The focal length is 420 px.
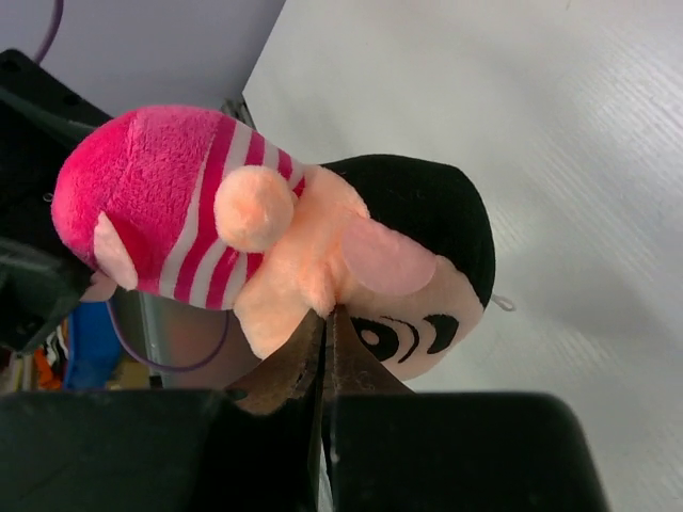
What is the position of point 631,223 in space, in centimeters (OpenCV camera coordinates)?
(16.9, -2.1, 24.6)

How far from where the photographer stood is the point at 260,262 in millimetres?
151

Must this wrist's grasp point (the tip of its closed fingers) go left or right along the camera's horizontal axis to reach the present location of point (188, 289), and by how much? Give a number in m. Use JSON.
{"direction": "left", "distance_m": 0.053}

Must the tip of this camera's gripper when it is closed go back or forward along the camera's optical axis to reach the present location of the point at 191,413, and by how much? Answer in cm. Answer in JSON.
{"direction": "back", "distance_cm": 11.6}

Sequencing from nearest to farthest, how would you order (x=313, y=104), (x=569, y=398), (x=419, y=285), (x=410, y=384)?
(x=419, y=285)
(x=569, y=398)
(x=410, y=384)
(x=313, y=104)

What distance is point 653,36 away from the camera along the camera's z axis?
244 mm

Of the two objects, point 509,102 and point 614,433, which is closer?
point 614,433

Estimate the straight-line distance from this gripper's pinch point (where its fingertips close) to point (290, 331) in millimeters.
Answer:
15

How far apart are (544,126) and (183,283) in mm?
260

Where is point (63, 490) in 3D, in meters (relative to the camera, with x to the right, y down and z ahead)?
(-0.020, 0.016, 0.030)

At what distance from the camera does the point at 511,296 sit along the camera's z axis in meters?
0.301

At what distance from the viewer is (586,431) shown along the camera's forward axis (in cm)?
25.7

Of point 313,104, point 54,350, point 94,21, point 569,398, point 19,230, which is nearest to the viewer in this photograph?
point 19,230

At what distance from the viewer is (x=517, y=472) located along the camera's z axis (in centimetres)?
3.0

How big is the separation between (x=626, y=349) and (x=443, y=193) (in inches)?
6.74

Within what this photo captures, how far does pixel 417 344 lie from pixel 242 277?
0.067 m

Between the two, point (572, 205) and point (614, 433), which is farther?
point (572, 205)

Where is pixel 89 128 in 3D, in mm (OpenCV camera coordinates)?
(-114, -58, 187)

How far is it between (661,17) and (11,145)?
35.5 centimetres

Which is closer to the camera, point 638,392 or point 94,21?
point 638,392

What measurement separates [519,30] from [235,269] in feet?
0.949

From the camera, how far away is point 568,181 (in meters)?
0.276

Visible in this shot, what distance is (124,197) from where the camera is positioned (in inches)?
5.47

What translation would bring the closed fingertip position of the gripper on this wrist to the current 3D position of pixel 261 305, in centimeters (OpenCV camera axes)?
(-2.4, -0.2, 0.3)

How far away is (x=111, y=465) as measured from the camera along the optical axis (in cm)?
3.1

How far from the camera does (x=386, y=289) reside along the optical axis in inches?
5.31

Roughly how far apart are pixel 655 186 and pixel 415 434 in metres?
0.275
